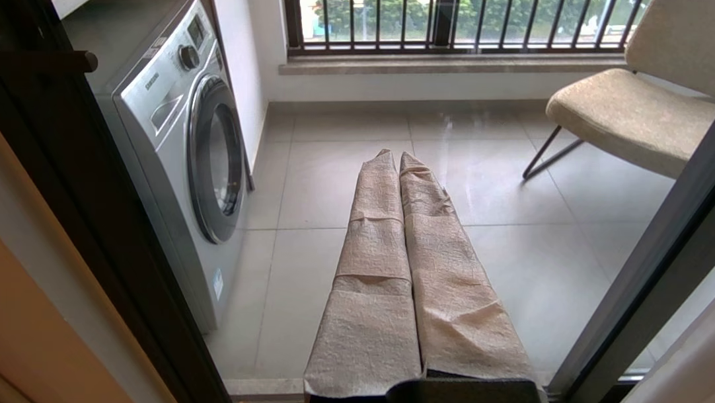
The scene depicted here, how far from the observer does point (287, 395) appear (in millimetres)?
1133

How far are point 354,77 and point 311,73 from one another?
0.20m

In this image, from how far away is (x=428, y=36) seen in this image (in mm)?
1979

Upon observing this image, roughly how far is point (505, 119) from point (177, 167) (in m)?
1.56

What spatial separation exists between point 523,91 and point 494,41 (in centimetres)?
27.1

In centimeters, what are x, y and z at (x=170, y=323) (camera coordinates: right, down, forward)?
(-32.1, 20.9, 74.6)

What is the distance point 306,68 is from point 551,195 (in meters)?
1.17

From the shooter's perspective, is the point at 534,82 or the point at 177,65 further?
the point at 534,82

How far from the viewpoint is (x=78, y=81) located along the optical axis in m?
0.46

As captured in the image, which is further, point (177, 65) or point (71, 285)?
point (177, 65)

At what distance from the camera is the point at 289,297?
4.499 feet

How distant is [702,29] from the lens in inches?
58.19

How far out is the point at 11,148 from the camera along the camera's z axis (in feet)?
1.62

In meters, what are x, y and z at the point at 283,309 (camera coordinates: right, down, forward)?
(-0.228, 0.331, 1.342)

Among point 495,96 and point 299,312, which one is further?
point 495,96

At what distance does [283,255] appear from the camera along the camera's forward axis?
1488 millimetres

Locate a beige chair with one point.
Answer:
[636,108]

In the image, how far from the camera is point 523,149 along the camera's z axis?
1.87 m
